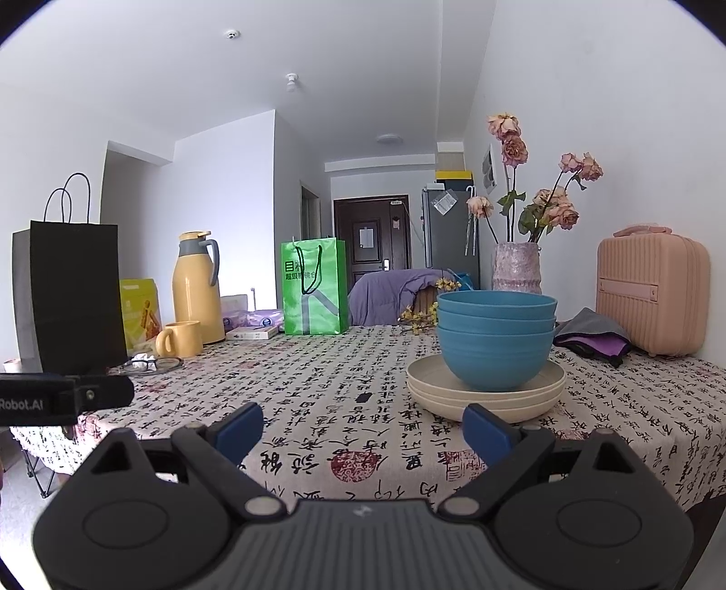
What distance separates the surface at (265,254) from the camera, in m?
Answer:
3.125 metres
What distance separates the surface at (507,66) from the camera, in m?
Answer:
1.419 metres
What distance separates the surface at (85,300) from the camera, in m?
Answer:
0.522 metres
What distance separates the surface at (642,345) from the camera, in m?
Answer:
0.493 metres
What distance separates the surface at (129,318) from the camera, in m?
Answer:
0.707 metres
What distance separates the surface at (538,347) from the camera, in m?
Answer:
0.324 metres
